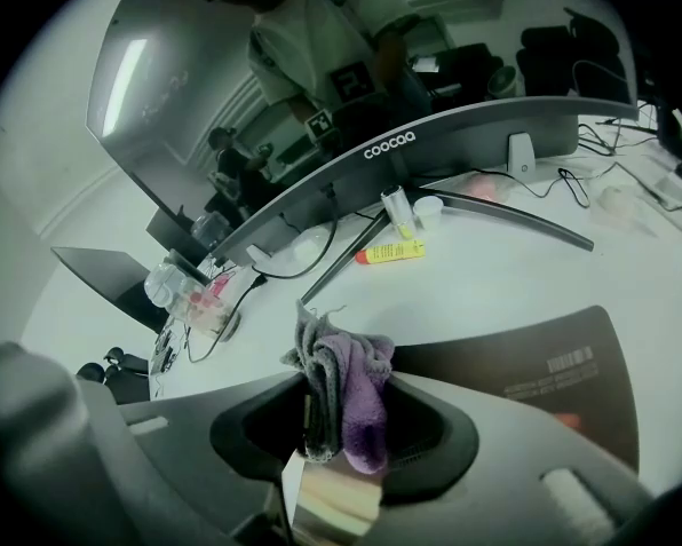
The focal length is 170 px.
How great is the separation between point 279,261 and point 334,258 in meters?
0.172

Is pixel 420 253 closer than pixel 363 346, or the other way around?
pixel 363 346

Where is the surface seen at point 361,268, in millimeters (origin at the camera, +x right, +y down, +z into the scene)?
(25, -6, 217)

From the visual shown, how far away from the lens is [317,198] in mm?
252

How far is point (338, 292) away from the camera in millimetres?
211

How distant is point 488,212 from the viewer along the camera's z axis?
5.76 inches

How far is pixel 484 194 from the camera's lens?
0.164 m

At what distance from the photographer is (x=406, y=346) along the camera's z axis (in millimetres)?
124

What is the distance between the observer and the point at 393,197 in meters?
0.169

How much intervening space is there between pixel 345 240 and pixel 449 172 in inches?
7.50

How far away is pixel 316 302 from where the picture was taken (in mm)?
221

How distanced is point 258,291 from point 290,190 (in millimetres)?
252

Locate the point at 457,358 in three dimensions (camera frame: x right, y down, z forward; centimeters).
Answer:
(8.0, 5.8, 9.7)

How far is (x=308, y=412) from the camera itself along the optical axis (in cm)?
9.0

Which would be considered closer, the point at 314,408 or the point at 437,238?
the point at 314,408

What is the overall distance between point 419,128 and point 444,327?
0.514 feet

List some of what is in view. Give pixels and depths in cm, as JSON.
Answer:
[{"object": "monitor", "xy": [390, 148], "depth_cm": 12.4}]
